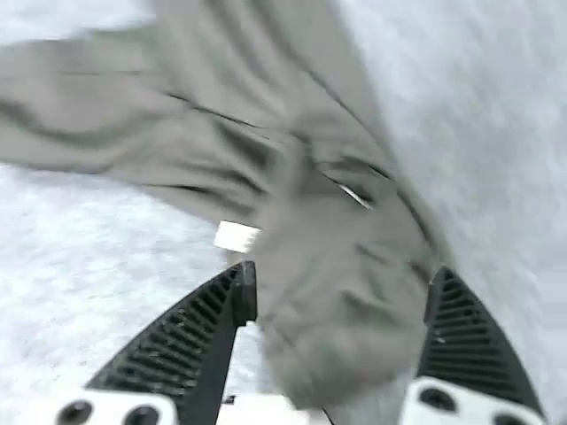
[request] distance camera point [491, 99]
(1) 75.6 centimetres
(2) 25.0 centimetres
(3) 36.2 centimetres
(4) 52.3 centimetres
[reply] (2)
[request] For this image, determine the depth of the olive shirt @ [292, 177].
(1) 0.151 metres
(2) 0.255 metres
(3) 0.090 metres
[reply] (2)
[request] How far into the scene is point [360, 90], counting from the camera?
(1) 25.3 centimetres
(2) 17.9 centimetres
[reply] (1)
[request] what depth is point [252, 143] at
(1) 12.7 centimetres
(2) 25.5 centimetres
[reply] (2)
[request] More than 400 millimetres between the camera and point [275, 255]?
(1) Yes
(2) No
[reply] (2)
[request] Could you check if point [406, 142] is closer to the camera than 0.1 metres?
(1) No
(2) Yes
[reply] (1)
